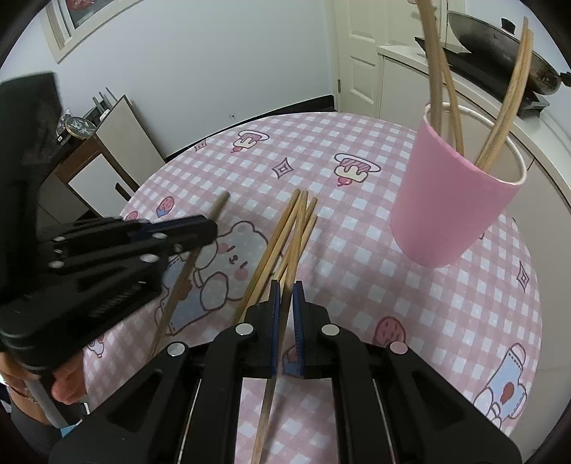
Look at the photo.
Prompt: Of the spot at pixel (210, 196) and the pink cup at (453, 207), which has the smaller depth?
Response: the pink cup at (453, 207)

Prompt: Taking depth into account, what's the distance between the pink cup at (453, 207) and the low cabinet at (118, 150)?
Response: 115.0 cm

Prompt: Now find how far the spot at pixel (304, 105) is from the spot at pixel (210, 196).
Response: 157.5 cm

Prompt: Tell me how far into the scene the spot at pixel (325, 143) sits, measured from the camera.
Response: 25.7 cm

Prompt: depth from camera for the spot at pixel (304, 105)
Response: 148.8 cm

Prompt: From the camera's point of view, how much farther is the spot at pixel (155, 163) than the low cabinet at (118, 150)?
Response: 42.0 cm

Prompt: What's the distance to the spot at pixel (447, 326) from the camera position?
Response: 12.9 cm

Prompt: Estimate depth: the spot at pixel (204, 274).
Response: 19.2 cm

